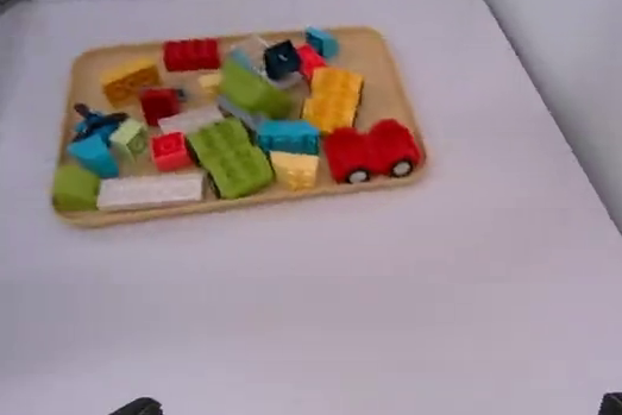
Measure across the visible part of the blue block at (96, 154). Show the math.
Real size: about 2.9 cm
Edges: (86, 168), (105, 145)
Size in pixels = sqrt((105 - 86)^2 + (168 - 145)^2) = 30 px
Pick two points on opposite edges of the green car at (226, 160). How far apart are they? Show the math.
Real size: about 5.2 cm
Edges: (208, 171), (254, 146)
Size in pixels = sqrt((254 - 208)^2 + (171 - 146)^2) = 52 px
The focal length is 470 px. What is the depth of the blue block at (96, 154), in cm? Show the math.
Depth = focal length * real size / size in pixels = 470 * 2.9 / 30 = 45.4 cm
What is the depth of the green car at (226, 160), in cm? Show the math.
Depth = focal length * real size / size in pixels = 470 * 5.2 / 52 = 47.0 cm
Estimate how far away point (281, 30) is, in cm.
62.6
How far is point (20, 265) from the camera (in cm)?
42.0
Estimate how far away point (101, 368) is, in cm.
37.8
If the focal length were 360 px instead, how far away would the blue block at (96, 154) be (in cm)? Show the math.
Depth = focal length * real size / size in pixels = 360 * 2.9 / 30 = 34.8 cm
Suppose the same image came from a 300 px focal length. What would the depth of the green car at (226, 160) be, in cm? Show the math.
Depth = focal length * real size / size in pixels = 300 * 5.2 / 52 = 30.0 cm
